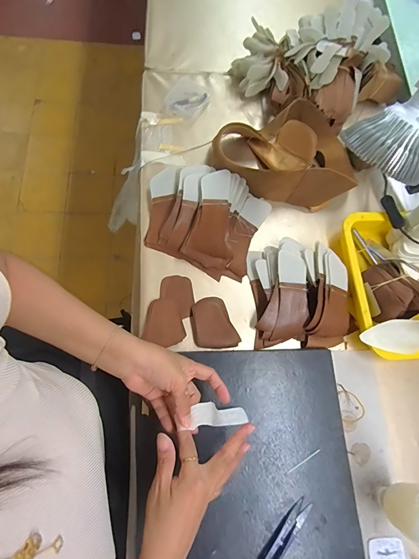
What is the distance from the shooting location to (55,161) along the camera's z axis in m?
1.353

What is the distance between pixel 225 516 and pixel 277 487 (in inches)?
3.22

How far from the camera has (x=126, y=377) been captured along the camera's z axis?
360mm

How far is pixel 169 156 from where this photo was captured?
1.993 ft

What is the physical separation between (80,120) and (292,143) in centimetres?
123.5

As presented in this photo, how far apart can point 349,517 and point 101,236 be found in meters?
1.156

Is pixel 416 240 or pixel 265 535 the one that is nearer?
pixel 265 535

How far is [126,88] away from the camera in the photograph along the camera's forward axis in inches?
58.87

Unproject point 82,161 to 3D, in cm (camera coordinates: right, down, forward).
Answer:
(-56.9, -52.4, 136.0)

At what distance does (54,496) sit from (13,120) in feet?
5.397

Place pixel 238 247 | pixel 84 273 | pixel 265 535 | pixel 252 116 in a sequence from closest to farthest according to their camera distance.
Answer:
1. pixel 265 535
2. pixel 238 247
3. pixel 252 116
4. pixel 84 273

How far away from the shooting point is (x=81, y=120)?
1.428 m

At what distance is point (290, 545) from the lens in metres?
0.417

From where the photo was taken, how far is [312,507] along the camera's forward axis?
0.437 m

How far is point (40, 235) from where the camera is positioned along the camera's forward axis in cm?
122.7

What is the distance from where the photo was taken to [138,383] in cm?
36.2

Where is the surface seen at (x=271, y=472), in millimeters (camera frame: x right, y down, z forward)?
(86, 274, 446)

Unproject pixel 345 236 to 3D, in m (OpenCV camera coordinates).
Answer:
(0.233, -0.073, 0.566)

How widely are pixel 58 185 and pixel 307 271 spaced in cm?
120.0

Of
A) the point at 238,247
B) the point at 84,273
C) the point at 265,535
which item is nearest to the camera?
the point at 265,535

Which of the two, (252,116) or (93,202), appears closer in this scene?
(252,116)

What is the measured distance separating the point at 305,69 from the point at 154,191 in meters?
0.377

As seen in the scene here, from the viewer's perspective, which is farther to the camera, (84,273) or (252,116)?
(84,273)
